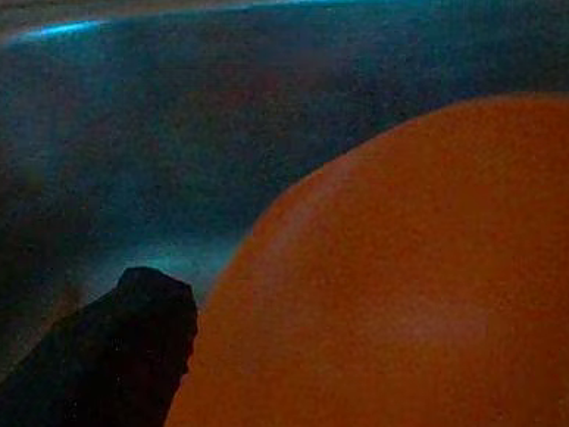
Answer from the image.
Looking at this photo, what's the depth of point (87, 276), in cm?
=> It's 36.3 cm away.
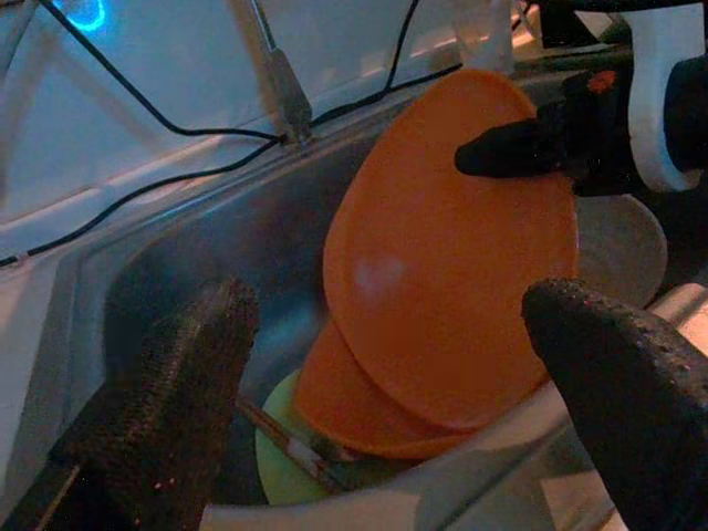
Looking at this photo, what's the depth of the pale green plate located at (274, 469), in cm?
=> It's 33.5 cm away.
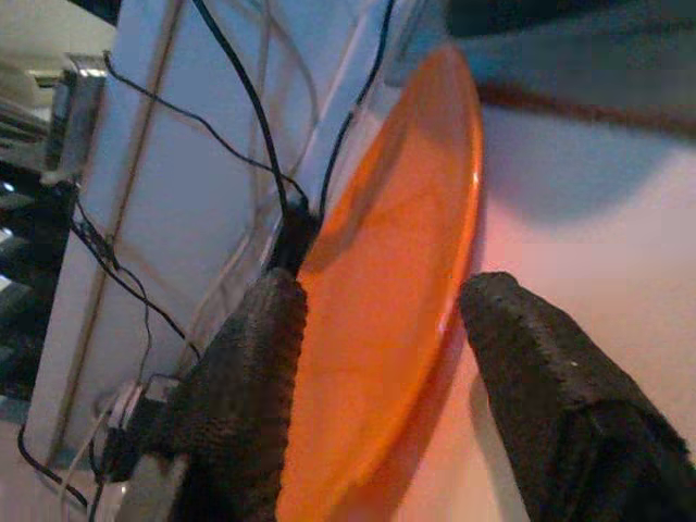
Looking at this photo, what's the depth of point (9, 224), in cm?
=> It's 52.6 cm away.
